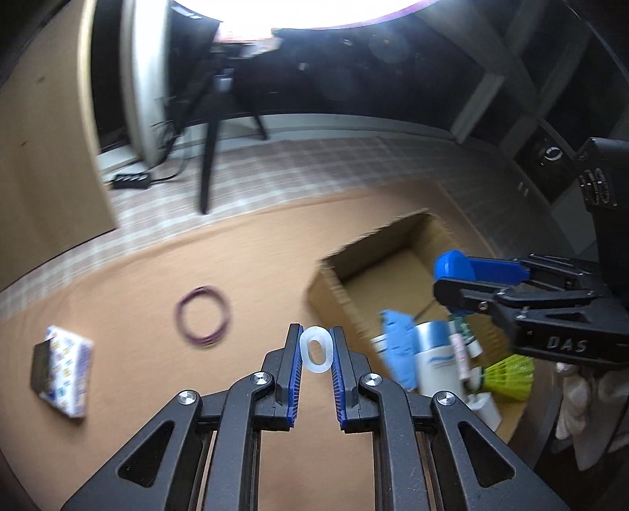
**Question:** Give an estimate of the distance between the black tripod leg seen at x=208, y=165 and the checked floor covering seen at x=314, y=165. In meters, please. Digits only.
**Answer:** 0.172

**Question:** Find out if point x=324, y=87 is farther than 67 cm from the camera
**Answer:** Nope

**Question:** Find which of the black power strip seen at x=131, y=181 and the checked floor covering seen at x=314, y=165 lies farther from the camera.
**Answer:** checked floor covering

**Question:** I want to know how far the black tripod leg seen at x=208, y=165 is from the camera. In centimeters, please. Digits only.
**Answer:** 22.7

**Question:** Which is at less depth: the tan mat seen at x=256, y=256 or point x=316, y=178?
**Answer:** tan mat seen at x=256, y=256

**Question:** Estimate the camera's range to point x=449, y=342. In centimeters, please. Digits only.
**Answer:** 20.5

